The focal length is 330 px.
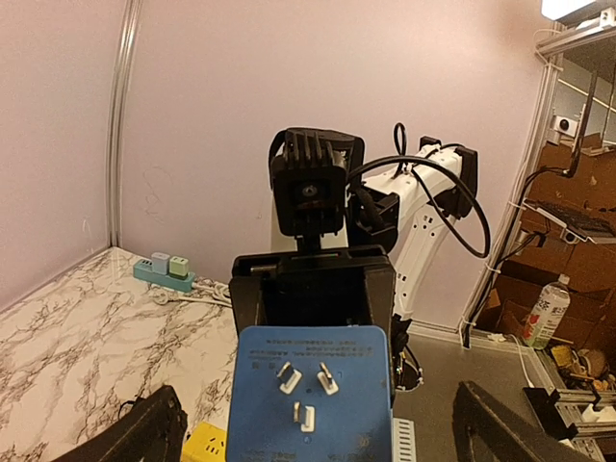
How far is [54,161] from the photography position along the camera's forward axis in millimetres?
574

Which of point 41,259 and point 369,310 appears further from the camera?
point 41,259

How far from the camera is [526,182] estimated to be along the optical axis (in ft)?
2.009

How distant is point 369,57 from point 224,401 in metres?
0.712

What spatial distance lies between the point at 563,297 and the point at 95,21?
1393 mm

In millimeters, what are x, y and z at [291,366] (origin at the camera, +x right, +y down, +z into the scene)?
(-9, 49, 117)

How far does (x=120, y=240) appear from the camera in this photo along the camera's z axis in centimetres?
86.7

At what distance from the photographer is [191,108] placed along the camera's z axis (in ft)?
2.329

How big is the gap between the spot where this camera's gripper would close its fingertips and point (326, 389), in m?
0.018

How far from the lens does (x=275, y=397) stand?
110mm

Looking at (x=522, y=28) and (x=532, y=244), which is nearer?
(x=522, y=28)

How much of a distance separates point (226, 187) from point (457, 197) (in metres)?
0.526

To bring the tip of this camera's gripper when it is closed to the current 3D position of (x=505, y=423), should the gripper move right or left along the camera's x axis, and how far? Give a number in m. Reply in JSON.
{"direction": "right", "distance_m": 0.047}

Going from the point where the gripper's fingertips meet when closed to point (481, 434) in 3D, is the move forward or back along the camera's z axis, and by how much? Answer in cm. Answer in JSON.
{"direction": "back", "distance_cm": 2.1}

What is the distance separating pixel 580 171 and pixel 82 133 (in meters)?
2.518

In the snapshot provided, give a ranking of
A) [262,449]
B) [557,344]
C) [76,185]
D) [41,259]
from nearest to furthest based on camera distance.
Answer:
[262,449] → [41,259] → [76,185] → [557,344]

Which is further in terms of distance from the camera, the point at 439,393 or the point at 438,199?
the point at 439,393

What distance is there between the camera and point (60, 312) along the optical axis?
524mm

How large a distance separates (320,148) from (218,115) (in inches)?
25.67

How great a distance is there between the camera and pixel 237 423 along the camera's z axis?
0.105 meters

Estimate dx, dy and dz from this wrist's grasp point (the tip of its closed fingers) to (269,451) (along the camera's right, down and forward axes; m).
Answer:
(-0.017, 0.023, 0.005)

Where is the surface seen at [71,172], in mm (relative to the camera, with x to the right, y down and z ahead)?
(-598, -160, 639)

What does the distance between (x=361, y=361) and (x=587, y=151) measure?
2.363 meters

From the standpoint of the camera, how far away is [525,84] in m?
0.563

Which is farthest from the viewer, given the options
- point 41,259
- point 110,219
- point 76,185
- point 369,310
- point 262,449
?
point 110,219

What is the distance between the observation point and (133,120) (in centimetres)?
74.3

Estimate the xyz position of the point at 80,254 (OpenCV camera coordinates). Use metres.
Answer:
(-0.633, 0.046, 0.724)
